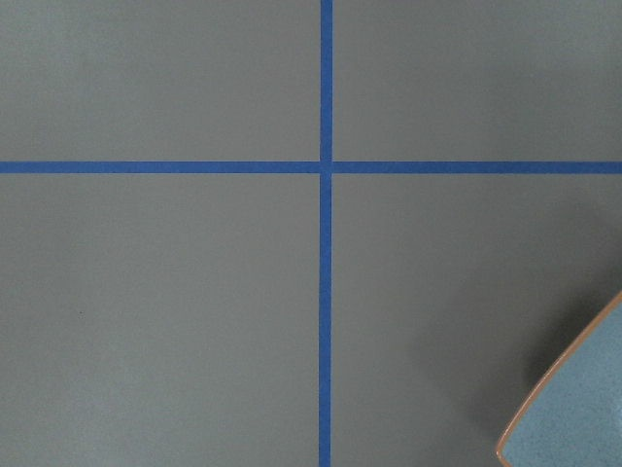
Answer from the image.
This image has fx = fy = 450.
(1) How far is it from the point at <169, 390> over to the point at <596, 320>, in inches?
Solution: Around 13.1 in
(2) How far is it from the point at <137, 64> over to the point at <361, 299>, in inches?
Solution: Around 10.6 in
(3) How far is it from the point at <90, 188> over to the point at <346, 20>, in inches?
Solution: Around 10.0 in
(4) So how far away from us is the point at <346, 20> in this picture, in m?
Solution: Around 0.371 m
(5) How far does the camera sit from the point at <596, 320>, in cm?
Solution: Around 30.9 cm
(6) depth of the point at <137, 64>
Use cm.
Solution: Around 37.6 cm
